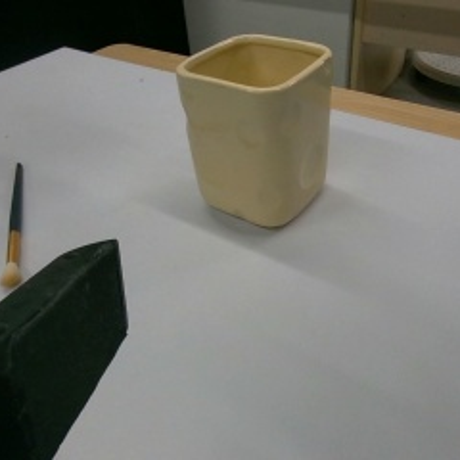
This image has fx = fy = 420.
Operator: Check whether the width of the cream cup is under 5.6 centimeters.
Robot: No
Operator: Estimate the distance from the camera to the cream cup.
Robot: The camera is 24.0 centimeters from the cream cup.
